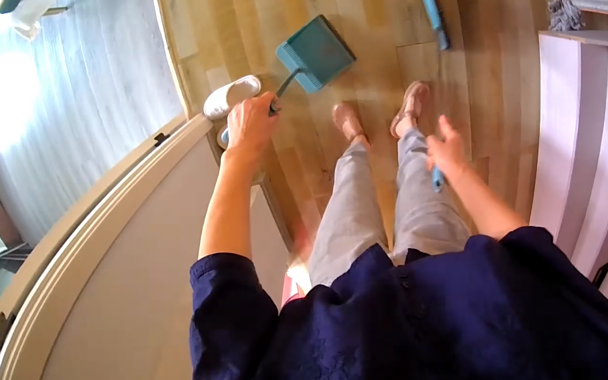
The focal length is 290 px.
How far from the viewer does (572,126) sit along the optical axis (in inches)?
32.90

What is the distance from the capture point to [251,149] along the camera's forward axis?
16.50 inches

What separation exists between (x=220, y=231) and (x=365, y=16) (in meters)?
0.969

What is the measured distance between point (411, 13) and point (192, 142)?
0.952 metres

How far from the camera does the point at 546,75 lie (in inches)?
35.72

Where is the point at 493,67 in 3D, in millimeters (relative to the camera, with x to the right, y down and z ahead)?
(806, -524, 986)

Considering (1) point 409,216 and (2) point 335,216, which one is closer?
(1) point 409,216

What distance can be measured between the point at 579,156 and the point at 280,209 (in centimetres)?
144.3

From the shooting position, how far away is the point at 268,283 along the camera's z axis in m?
1.166

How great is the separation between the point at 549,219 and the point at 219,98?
1758 millimetres

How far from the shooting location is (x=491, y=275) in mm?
230

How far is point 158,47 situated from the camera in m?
1.068

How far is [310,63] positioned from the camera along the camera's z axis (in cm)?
99.2

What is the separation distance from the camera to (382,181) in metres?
1.369

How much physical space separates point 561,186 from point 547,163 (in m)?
0.154

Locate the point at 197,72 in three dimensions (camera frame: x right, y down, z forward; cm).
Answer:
(-47.2, -47.6, 111.5)

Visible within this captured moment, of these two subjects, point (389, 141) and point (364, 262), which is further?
point (389, 141)

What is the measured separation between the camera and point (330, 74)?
3.359 ft

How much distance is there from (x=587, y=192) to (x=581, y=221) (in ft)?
0.632

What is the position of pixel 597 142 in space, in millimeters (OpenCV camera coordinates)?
(1329, -175, 813)

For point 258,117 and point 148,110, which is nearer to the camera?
point 258,117
